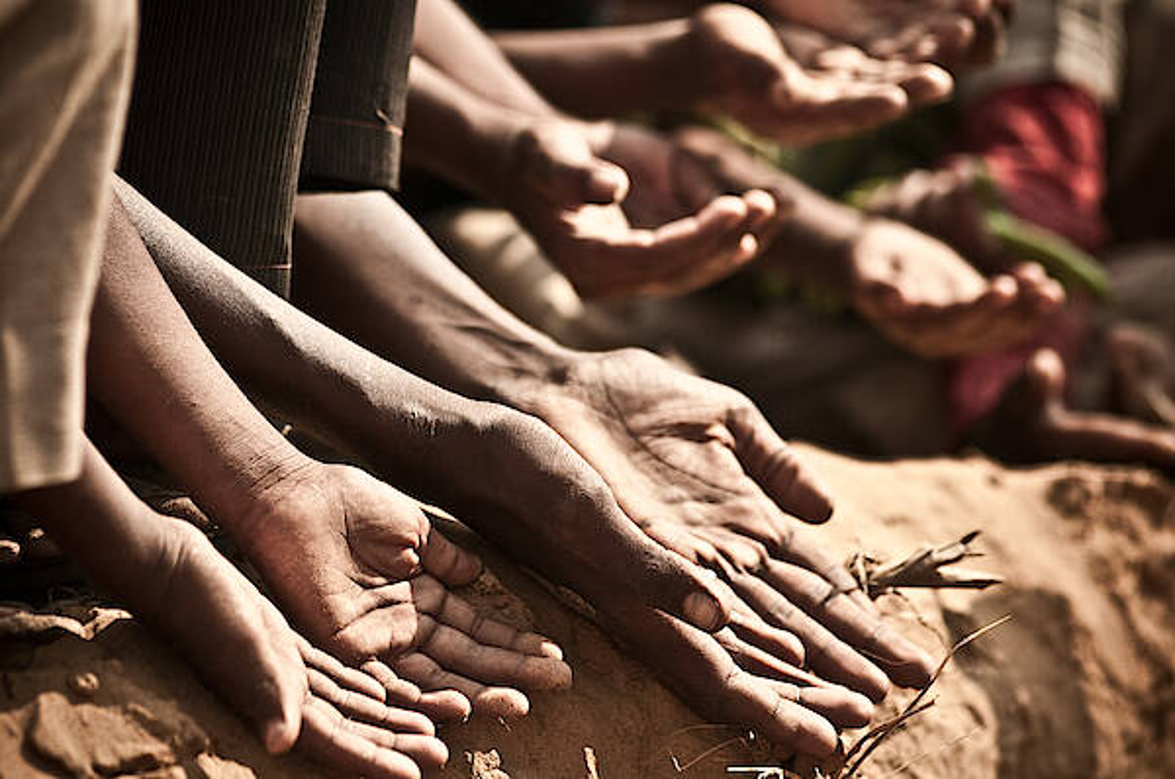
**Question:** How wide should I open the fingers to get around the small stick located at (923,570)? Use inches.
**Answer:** 0.6 inches

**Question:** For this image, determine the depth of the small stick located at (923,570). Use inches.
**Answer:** 29.3 inches

